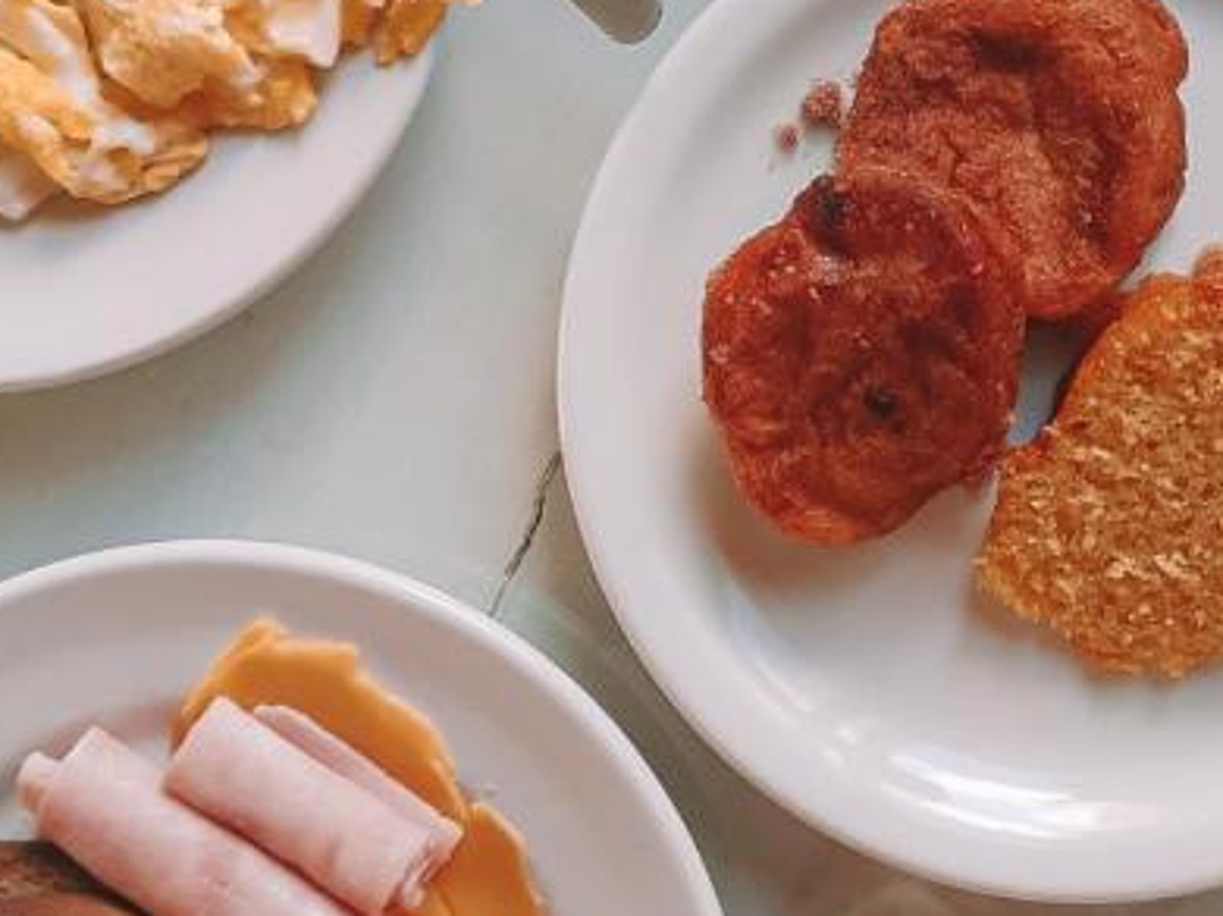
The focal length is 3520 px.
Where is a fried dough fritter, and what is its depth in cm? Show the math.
Pixel: (860, 356)
Opposite edges: (798, 537), (920, 183)
Span in the image = sqrt((920 - 798)^2 + (537 - 183)^2) = 374 px
True span ≈ 7.4 cm
Distance from the camera = focal length * true span / span in the image = 3520 * 7.4 / 374 = 69.6 cm
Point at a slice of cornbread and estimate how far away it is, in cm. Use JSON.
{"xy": [1208, 478], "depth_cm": 71.0}
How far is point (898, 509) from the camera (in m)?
0.706
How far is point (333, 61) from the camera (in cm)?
71.4
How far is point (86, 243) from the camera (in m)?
0.716
